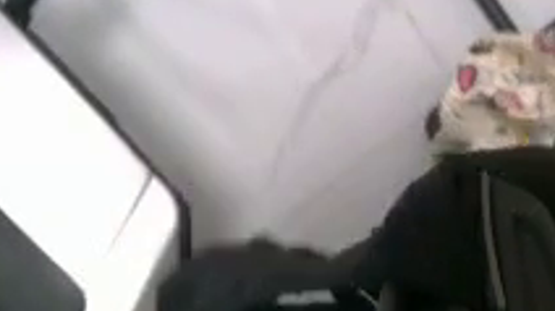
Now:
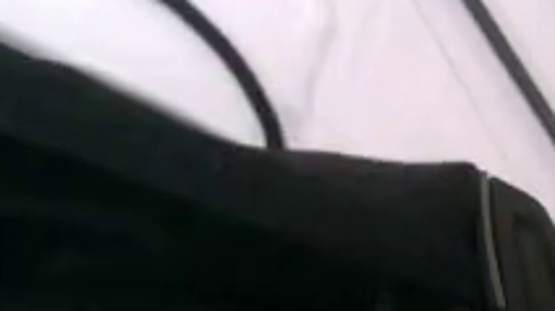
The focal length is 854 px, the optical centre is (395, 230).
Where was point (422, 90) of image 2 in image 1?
out of view
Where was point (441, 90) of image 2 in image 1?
out of view
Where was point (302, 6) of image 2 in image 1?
out of view
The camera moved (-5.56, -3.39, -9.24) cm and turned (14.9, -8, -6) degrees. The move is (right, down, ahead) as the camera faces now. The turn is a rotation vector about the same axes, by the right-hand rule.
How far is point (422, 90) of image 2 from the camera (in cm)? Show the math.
Same point in image 1: out of view, so can't triangulate
Depth by eye ≈ 103.5 cm
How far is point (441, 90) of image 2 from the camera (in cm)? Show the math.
Same point in image 1: out of view, so can't triangulate
Depth by eye ≈ 103.9 cm
